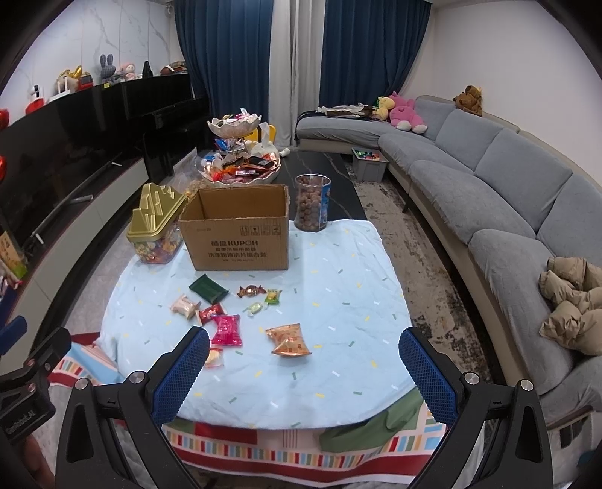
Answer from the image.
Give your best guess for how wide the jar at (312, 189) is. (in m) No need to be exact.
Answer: Approx. 0.09 m.
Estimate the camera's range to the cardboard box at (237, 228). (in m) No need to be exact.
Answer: Approx. 0.45 m.
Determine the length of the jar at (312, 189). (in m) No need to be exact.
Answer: Approx. 0.17 m.
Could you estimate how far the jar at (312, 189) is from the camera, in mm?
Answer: Approx. 577 mm.
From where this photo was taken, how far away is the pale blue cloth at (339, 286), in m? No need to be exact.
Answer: Approx. 0.52 m.
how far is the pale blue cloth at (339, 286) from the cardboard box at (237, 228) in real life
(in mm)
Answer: Approx. 255 mm.
